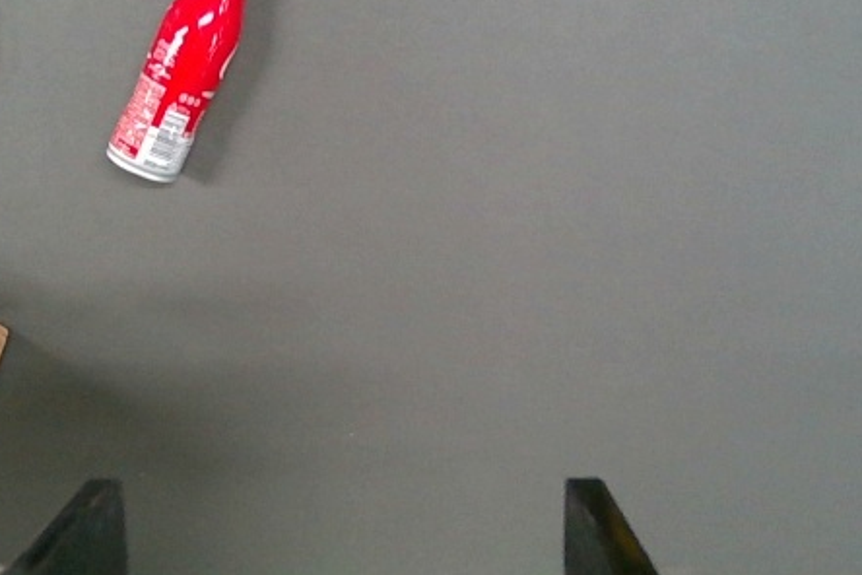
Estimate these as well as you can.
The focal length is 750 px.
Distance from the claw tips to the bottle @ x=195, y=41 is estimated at 41.2 cm.
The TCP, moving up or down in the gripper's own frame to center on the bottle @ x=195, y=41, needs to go 13.8 cm up.
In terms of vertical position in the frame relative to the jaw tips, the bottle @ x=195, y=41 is further up.
